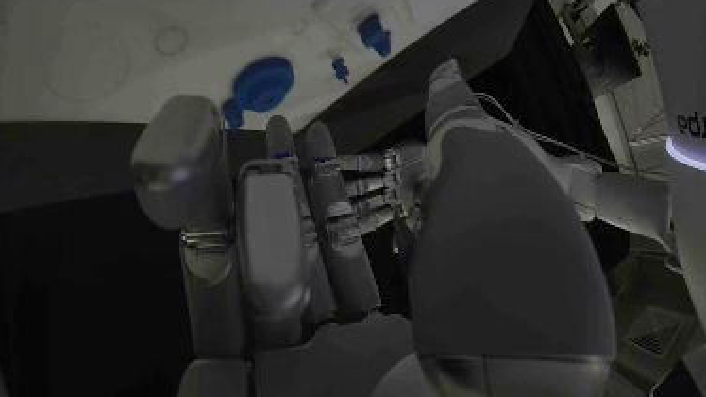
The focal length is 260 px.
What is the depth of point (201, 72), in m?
0.164
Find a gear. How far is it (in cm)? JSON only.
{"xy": [261, 84], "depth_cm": 20.4}
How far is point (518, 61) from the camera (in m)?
1.118
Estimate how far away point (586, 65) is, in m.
1.112
